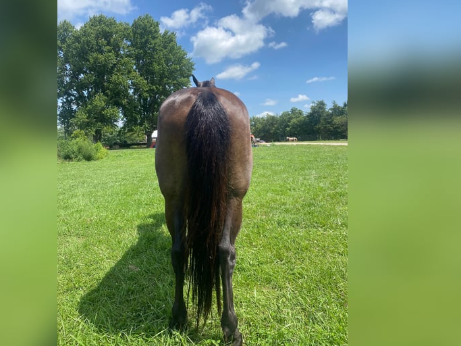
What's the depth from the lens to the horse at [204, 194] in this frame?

Approximately 1.56 metres

